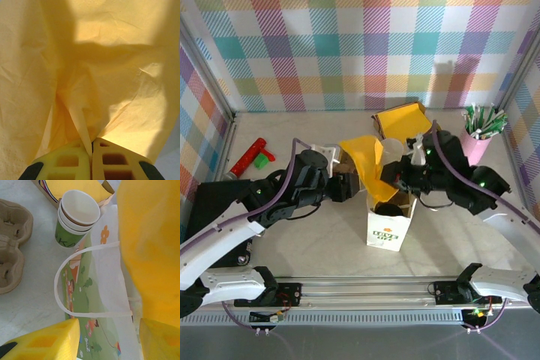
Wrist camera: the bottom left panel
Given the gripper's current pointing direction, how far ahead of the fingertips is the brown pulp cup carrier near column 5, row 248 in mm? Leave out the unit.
221
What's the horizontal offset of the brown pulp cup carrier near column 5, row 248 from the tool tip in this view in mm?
left 211
